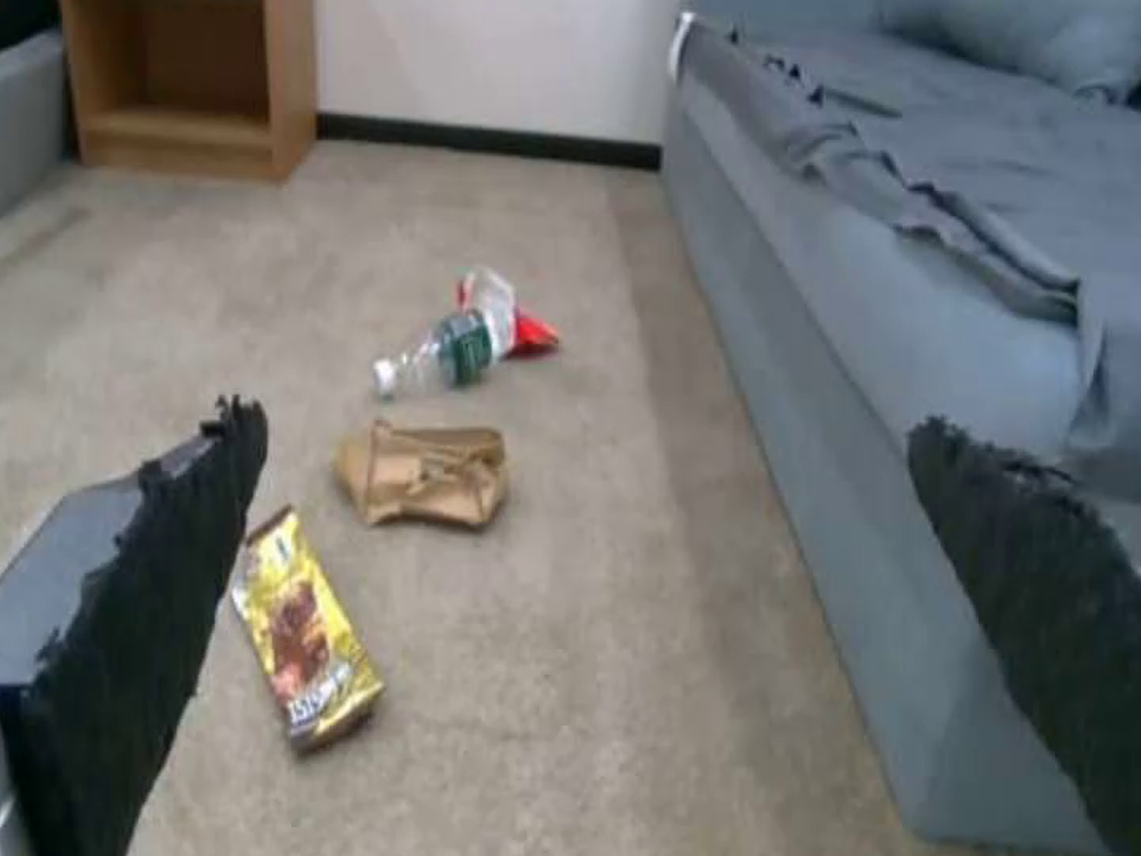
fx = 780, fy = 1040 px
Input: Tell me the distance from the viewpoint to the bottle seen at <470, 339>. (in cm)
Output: Close to 98.0 centimeters.
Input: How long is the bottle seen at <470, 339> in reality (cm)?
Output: I'd put the bottle seen at <470, 339> at 20.3 centimeters.
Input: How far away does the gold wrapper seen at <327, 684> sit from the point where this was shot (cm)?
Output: Looks like 60.5 centimeters.
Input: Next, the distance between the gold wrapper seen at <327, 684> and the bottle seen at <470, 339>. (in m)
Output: Close to 0.453 meters.
